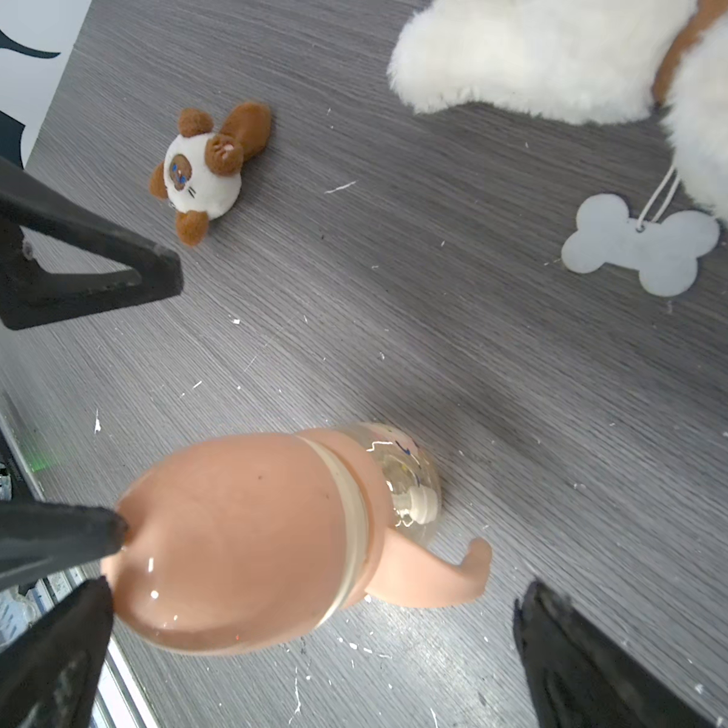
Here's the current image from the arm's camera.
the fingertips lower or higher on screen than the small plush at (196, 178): lower
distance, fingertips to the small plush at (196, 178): 0.284 m
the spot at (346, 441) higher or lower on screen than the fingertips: higher
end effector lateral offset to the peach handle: 0.030 m right
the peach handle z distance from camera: 0.140 m
